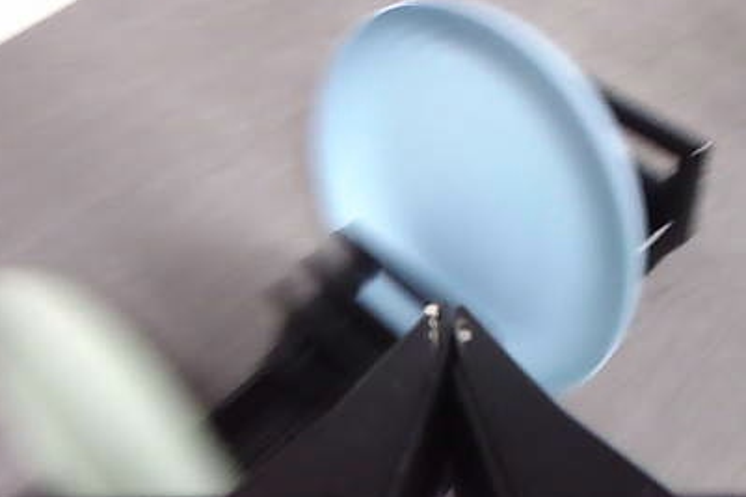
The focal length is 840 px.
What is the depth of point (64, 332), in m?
0.278
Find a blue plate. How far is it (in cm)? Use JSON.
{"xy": [473, 162], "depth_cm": 43.7}
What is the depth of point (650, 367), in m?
0.457
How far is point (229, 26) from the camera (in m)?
0.680
